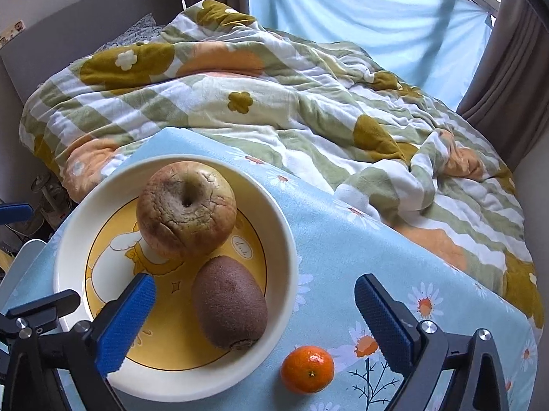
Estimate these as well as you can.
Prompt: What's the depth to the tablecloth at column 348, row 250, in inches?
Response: It's about 7.9 inches away.

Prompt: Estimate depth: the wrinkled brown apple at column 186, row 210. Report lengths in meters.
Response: About 0.147 meters from the camera.

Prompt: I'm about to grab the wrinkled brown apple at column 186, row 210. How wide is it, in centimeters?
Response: Looks like 6.8 centimeters.

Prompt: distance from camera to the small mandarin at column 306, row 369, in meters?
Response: It's 0.124 meters away.

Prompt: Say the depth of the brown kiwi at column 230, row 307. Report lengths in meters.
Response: About 0.133 meters.

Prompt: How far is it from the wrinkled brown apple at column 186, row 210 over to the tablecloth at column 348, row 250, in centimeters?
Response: 14.5 centimeters or so.

